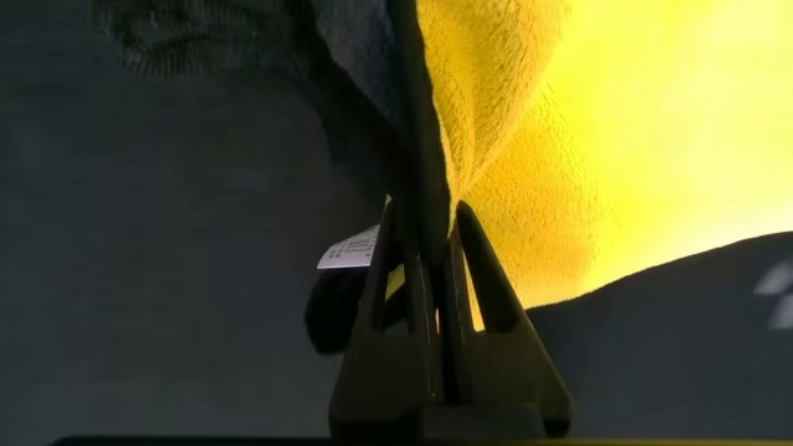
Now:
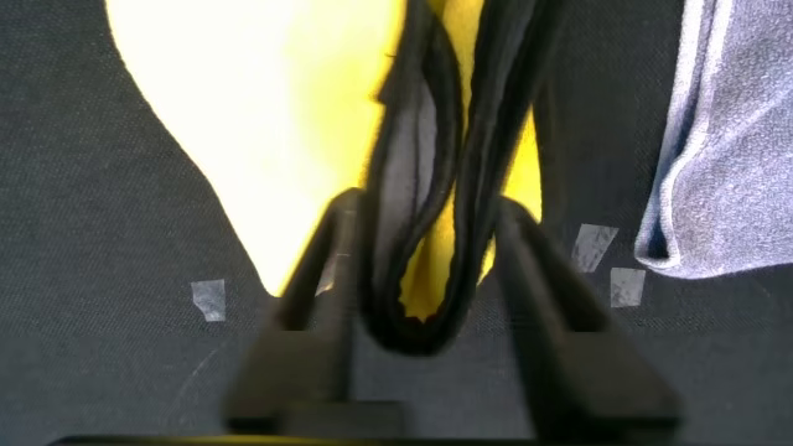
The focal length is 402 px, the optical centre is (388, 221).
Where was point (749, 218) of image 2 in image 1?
out of view
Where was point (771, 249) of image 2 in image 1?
out of view
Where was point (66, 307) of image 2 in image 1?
[289, 262]
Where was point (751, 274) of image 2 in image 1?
out of view
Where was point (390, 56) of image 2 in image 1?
out of view
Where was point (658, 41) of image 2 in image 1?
out of view
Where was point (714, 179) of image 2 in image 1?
out of view
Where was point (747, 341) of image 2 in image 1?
out of view
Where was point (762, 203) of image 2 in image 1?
out of view
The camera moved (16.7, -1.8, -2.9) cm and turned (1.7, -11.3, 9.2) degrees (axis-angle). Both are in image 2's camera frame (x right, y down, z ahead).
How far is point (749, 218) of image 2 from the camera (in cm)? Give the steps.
Same point in image 1: out of view, so can't triangulate
Depth by eye: about 19.5 cm
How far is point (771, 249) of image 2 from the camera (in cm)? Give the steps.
Same point in image 1: out of view, so can't triangulate
Depth by eye: about 20.1 cm
